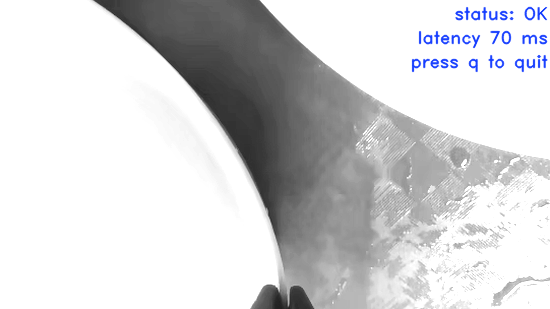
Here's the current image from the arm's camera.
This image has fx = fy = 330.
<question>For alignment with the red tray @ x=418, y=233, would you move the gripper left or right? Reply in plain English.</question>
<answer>My answer: right.</answer>
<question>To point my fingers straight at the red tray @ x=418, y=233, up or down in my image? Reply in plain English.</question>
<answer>It's up.</answer>
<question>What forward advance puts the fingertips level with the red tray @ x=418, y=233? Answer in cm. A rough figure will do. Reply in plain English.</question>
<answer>Looks like 1 cm.</answer>
